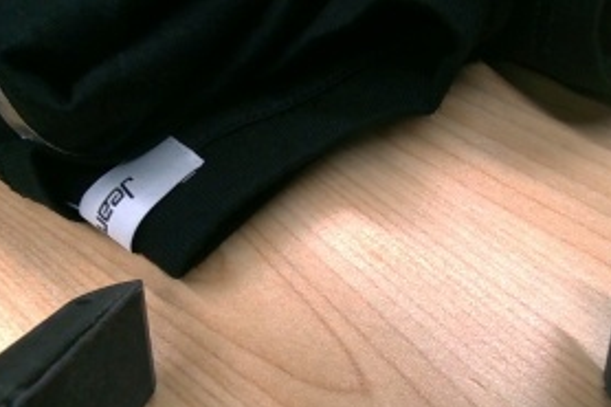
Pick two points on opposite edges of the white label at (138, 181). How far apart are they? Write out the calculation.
Physical size ≈ 2.5 cm
Edge pixels: (101, 227), (176, 138)
Size in the image = √((176 − 101)² + (227 − 138)²) = 116 px
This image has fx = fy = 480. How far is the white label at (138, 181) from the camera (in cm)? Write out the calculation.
Distance = focal length × physical size ÷ size in the image = 480 × 2.5 ÷ 116 = 10.3 cm
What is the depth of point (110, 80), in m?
0.083
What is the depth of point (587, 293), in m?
0.105
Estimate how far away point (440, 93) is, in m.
0.111
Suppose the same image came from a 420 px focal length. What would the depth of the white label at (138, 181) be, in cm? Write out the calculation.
Distance = focal length × physical size ÷ size in the image = 420 × 2.5 ÷ 116 = 9.1 cm
